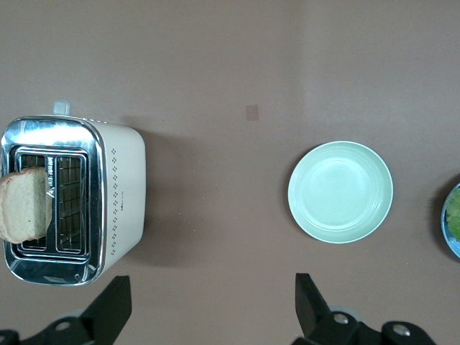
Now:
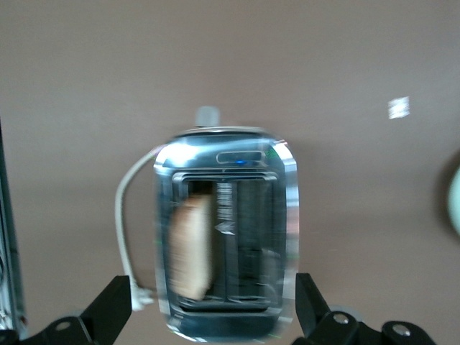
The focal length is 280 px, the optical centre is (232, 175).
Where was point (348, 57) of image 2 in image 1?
[212, 67]
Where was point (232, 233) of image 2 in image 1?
[57, 197]
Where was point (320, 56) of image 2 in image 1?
[189, 65]
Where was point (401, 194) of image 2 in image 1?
[254, 187]
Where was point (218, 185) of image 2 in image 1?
[48, 159]
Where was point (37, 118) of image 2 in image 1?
out of view
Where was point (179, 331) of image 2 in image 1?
[13, 271]
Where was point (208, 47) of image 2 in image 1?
[98, 51]
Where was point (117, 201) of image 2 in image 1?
hidden
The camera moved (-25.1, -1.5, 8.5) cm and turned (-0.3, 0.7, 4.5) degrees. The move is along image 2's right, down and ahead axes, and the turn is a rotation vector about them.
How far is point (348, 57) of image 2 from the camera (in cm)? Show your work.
Same point in image 1: (212, 67)
Lens distortion: small
Without the rotation = (212, 67) rotated by (0.3, -0.7, -4.5) degrees = (200, 67)
Parallax in x = 200 - 348 = -148 px
Pixels from centre = 200 - 232 = -32 px
Depth = (focal length * move right - pixels from centre * move ahead) / parallax = (280 * (-25.1) - (-32) * 8.5) / (-148) = (-7028 - (-272)) / (-148) = -6756 / (-148) = 45.6 cm
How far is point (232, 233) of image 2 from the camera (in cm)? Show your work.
Same point in image 1: (57, 197)
Lens distortion: small
Without the rotation = (57, 197) rotated by (0.3, -0.7, -4.5) degrees = (55, 210)
Parallax in x = 55 - 232 = -177 px
Pixels from centre = 55 - 232 = -177 px
Depth = (focal length * move right - pixels from centre * move ahead) / parallax = (280 * (-25.1) - (-177) * 8.5) / (-177) = (-7028 - (-1504.5)) / (-177) = -5523.5 / (-177) = 31.2 cm
